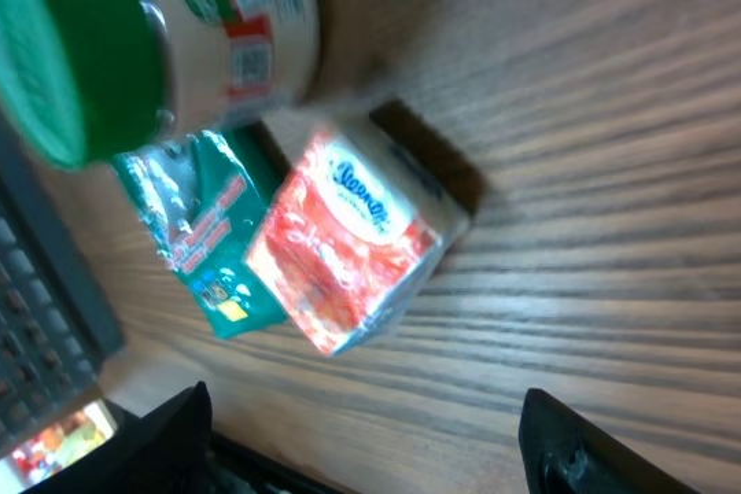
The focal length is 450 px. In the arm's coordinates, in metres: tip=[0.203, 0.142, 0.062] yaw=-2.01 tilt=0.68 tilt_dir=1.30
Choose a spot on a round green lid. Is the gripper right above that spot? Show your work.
Round green lid: pixel (69, 55)
Where the gripper would land: (509, 260)
Gap right in the picture ≈ -0.077 m
Gap up in the picture ≈ 0.065 m
Picture right, in the arm's axes = (cos(yaw), sin(yaw)) = (cos(-2.01), sin(-2.01)) = (-0.425, -0.905)
Picture up, in the arm's axes = (-sin(yaw), cos(yaw)) = (0.905, -0.425)
Move = gap right × picture right + gap up × picture up = -0.077 × (-0.425, -0.905) + 0.065 × (0.905, -0.425) = (0.092, 0.042) m
Target = tip + move = (0.203, 0.142) + (0.092, 0.042) = (0.295, 0.184) m
Length of the move = √(0.092² + 0.042²) = 0.101 m
Lined up (within 0.02 m)? 0.101 ≥ 0.02, so no
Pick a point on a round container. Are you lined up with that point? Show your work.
Round container: pixel (114, 74)
Where the gripper would land: (509, 260)
Gap right in the picture ≈ -0.076 m
Gap up in the picture ≈ 0.059 m
Picture right, in the arm's axes = (cos(yaw), sin(yaw)) = (cos(-2.01), sin(-2.01)) = (-0.425, -0.905)
Picture up, in the arm's axes = (-sin(yaw), cos(yaw)) = (0.905, -0.425)
Move = gap right × picture right + gap up × picture up = -0.076 × (-0.425, -0.905) + 0.059 × (0.905, -0.425) = (0.086, 0.044) m
Target = tip + move = (0.203, 0.142) + (0.086, 0.044) = (0.289, 0.186) m
Length of the move = √(0.086² + 0.044²) = 0.097 m
Lined up (within 0.02 m)? 0.097 ≥ 0.02, so no
